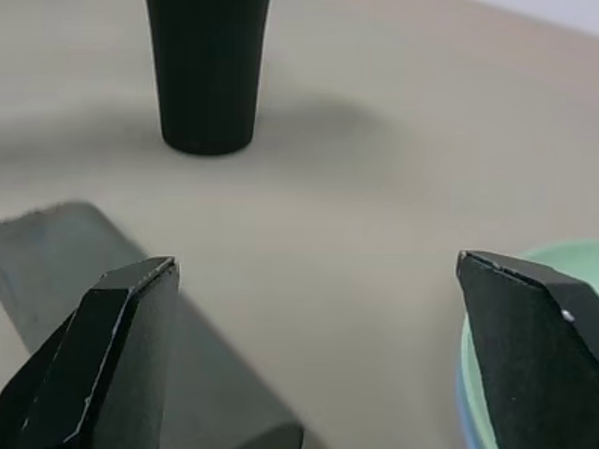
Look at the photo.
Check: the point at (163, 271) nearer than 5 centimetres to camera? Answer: no
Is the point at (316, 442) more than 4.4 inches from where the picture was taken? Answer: yes
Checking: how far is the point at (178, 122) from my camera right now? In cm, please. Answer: Roughly 33.7 centimetres.
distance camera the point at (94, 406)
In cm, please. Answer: Roughly 6.2 centimetres from the viewpoint.
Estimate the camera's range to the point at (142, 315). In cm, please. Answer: I'd say 7.7 centimetres.
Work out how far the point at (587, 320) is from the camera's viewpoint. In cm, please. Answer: Roughly 7.4 centimetres.
